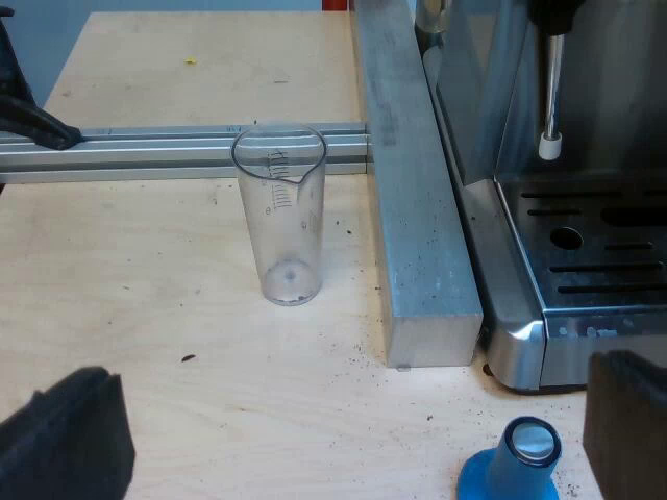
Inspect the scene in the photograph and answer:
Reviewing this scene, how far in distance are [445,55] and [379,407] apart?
0.264m

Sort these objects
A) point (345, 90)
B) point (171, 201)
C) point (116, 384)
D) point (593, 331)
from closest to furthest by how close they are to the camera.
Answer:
point (116, 384) < point (593, 331) < point (171, 201) < point (345, 90)

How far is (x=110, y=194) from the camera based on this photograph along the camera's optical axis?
476mm

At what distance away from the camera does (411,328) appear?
350 millimetres

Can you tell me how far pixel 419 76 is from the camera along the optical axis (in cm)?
50.6

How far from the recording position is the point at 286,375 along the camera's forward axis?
37.2cm

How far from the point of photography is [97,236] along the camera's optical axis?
1.466 ft

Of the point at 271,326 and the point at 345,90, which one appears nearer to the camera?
the point at 271,326

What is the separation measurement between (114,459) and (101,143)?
409mm

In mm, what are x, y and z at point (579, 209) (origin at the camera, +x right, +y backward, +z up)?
(147, -393, 35)

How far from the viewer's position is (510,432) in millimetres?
278

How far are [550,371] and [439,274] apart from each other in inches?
3.15

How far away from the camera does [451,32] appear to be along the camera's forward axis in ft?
1.471

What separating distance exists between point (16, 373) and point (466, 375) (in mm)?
263

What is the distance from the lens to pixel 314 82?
58.3 cm

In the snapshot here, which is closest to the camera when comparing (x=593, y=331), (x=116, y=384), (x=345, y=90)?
(x=116, y=384)

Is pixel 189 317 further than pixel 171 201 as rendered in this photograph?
No

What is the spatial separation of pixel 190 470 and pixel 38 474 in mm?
259

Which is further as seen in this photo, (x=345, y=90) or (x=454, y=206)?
(x=345, y=90)

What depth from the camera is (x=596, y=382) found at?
0.114 metres

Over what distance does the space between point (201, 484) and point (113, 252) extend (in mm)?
184

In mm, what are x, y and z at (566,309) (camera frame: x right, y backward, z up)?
(119, -339, -24)

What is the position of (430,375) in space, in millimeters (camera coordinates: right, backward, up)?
(53, -374, -65)
